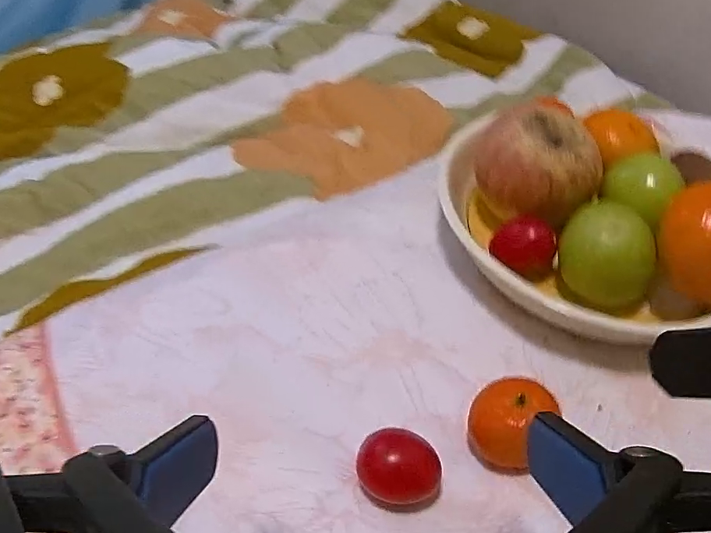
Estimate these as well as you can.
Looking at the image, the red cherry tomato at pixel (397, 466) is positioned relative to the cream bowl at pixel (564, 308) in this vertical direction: down.
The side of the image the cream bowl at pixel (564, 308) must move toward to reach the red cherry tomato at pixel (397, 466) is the left.
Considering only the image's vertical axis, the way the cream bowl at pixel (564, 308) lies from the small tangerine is up.
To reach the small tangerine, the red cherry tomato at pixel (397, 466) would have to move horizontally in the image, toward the right.
